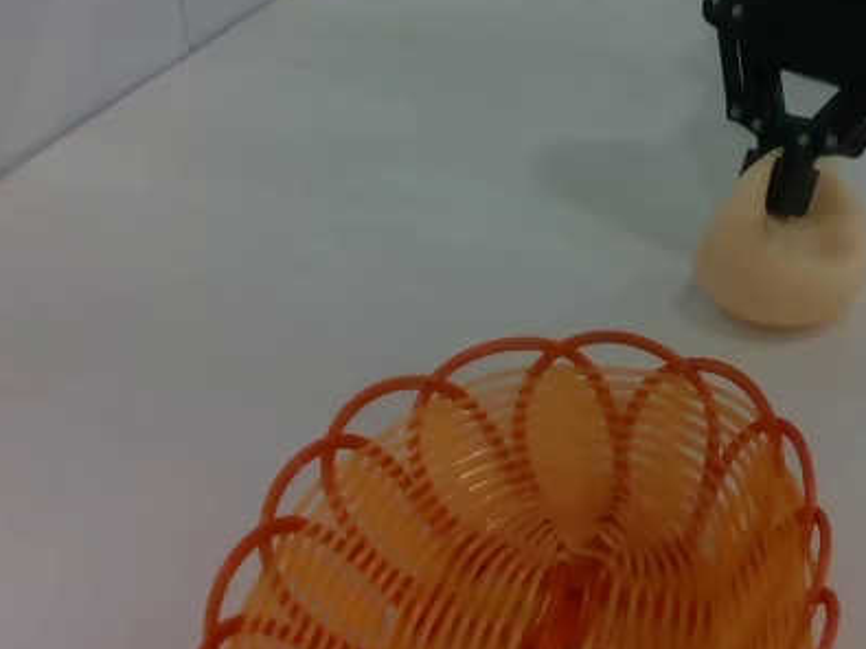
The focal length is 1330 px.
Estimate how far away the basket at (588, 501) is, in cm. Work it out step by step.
Actual size ≈ 15.4 cm
Edges: (266, 502), (814, 502)
Apparent size = 814 - 266 = 548 px
Depth = focal length × actual size / apparent size = 1330 × 15.4 / 548 = 37.4 cm
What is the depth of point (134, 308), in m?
0.47
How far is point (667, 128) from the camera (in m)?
0.58
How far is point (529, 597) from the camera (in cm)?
34.6
